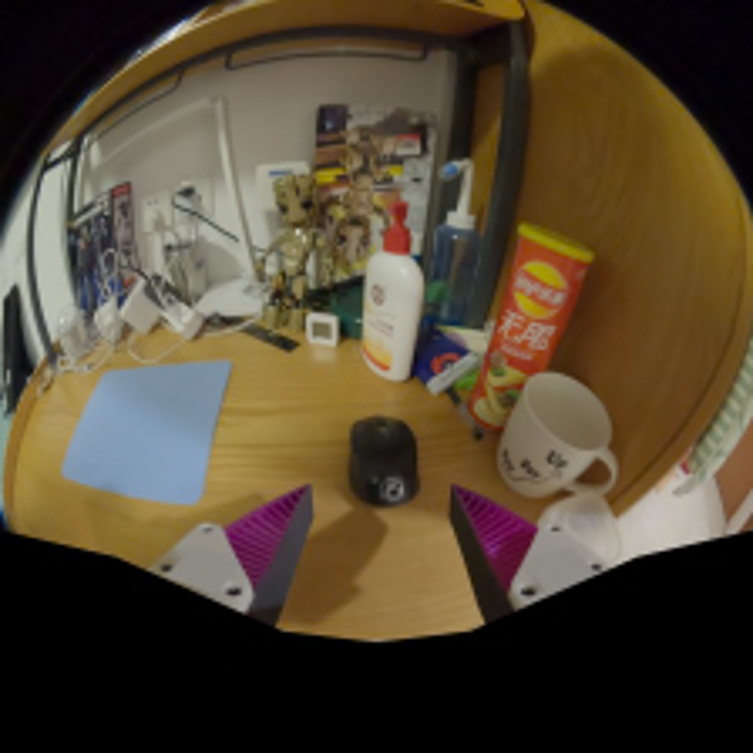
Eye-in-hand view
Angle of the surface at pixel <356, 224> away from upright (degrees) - 0°
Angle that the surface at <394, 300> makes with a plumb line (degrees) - 1°
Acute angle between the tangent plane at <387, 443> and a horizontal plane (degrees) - 8°
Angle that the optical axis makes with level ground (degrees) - 40°
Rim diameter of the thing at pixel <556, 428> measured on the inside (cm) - 9 centimetres
